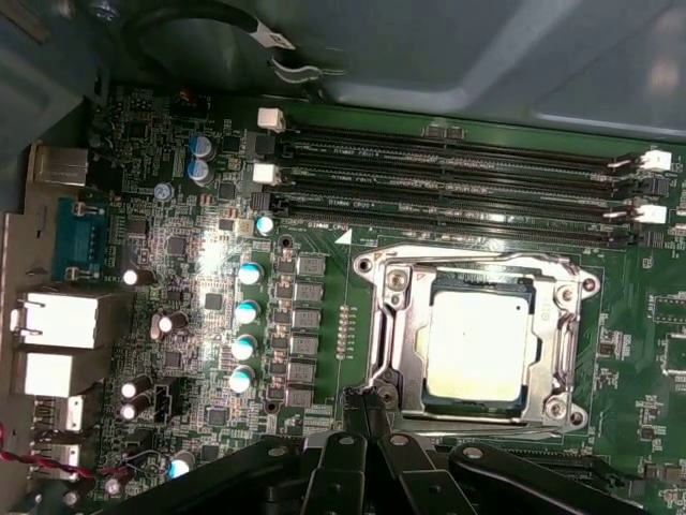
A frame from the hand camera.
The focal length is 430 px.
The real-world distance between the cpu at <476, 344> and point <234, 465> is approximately 11.0 cm.
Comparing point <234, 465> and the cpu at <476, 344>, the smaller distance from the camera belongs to point <234, 465>.
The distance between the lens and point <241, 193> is 17.2 cm.
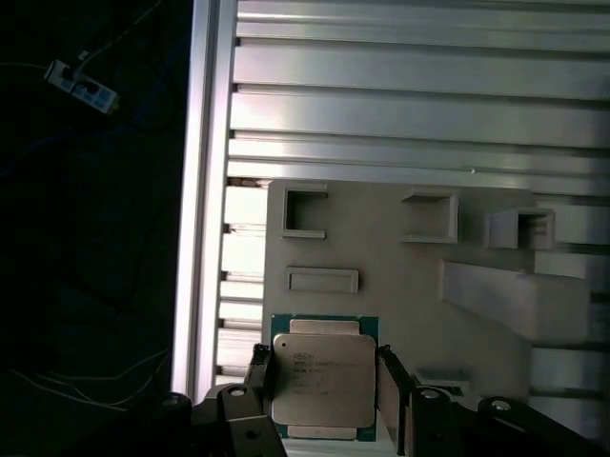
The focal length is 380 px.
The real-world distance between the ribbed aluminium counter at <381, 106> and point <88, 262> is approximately 114.8 cm.
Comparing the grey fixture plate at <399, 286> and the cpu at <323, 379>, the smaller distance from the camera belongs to the cpu.
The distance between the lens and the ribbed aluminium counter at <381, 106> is 31.4 cm.
